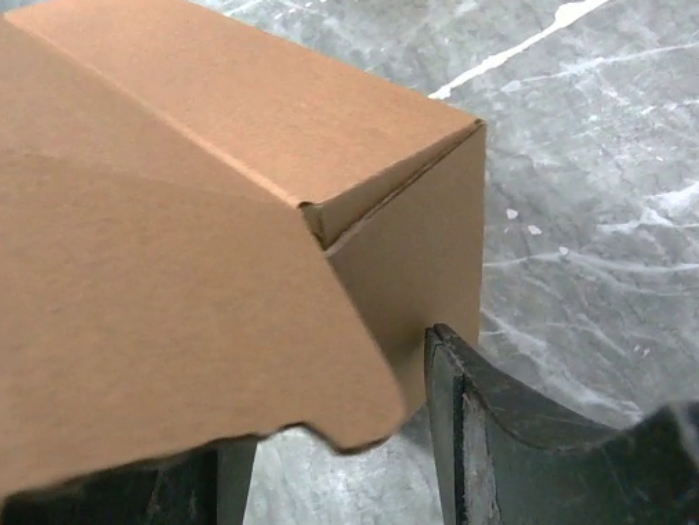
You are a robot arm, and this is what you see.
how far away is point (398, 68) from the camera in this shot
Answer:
It's 251 millimetres away.
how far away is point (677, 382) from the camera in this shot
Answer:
It's 156 millimetres away.
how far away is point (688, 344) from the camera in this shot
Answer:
It's 158 millimetres away.
